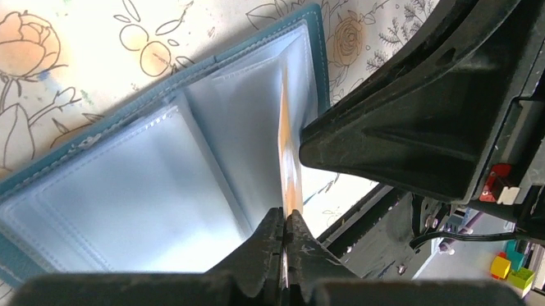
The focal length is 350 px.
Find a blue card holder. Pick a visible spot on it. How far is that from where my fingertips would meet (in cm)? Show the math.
Where the fingertips would meet: at (283, 216), depth ≈ 14.9 cm
Blue card holder: at (150, 194), depth ≈ 13.6 cm
Ahead = object depth - fingertip depth = 13.6 - 14.9 = -1.3 cm
Right of the fingertips ≈ -5.1 cm
Down from the fingertips ≈ -1.0 cm
Distance = √(ahead² + right² + down²) = √((-1.3)² + (-5.1)² + (-1.0)²) = 5.4 cm
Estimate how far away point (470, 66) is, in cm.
13.1
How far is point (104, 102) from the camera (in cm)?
12.1
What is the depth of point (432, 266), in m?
0.42
